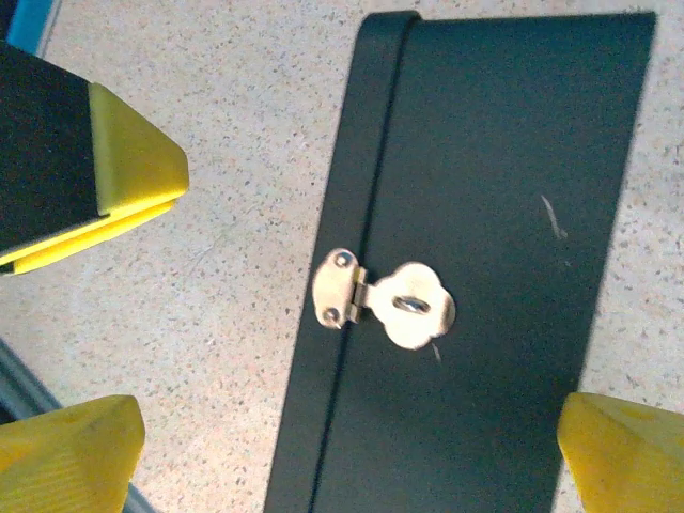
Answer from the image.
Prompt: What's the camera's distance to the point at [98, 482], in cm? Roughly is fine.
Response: The point at [98, 482] sits about 8 centimetres away.

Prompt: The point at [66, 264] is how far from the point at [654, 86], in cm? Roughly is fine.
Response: Somewhere around 46 centimetres.

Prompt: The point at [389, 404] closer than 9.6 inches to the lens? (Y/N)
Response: Y.

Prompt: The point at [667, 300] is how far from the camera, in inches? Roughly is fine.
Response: Approximately 8 inches.

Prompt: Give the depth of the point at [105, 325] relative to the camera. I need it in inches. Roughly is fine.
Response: 14 inches or so.

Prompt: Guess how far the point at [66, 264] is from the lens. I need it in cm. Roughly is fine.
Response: Maybe 39 centimetres.

